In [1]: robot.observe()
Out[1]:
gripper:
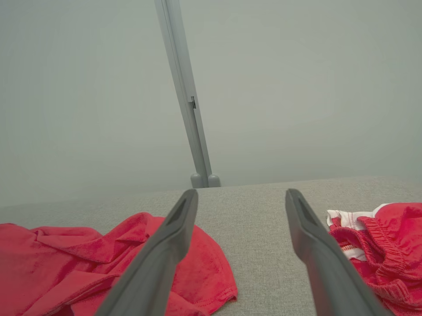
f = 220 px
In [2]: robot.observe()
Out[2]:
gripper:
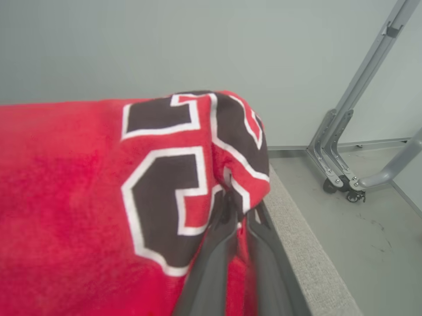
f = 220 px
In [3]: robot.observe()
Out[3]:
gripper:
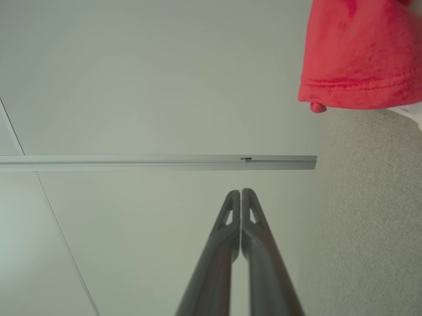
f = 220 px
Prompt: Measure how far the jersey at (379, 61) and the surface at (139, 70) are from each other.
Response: They're about 65.9 centimeters apart.

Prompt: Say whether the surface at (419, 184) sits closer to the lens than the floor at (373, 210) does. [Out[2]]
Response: yep

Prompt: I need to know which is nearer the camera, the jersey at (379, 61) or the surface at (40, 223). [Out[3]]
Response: Going with the jersey at (379, 61).

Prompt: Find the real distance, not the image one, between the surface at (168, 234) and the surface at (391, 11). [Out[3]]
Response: roughly 90.7 centimeters

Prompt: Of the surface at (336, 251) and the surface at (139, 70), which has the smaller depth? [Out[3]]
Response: The surface at (336, 251), I think.

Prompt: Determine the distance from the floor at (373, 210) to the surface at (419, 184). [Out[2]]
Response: I'd say 16.6 centimeters.

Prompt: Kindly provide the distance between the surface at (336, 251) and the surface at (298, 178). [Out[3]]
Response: 48.6 centimeters

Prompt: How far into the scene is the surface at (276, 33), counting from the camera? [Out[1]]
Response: 55.7 centimeters.

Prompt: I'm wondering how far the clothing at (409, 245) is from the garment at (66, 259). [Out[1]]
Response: About 37.3 centimeters apart.

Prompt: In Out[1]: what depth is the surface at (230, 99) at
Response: Approximately 64.7 centimeters.

